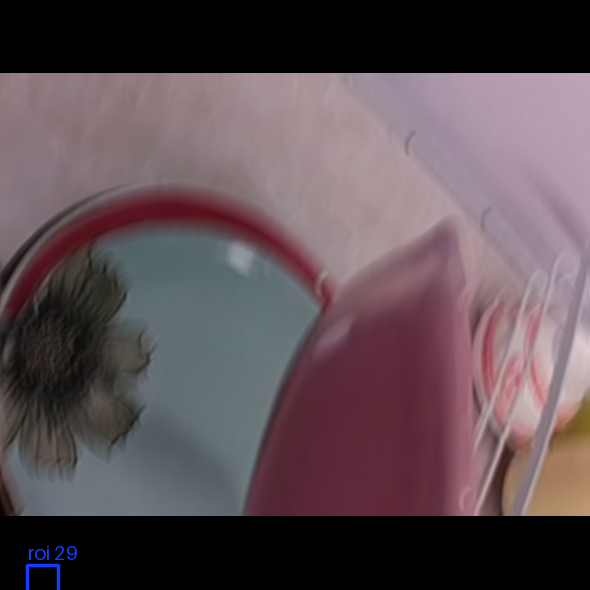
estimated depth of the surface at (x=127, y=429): 288 mm
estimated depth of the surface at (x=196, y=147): 391 mm
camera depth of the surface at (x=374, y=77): 515 mm
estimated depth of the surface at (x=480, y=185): 548 mm
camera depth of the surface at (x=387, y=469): 69 mm
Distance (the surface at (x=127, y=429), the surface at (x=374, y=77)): 361 mm
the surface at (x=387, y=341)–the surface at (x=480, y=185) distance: 503 mm
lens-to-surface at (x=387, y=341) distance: 79 mm
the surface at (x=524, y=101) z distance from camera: 471 mm
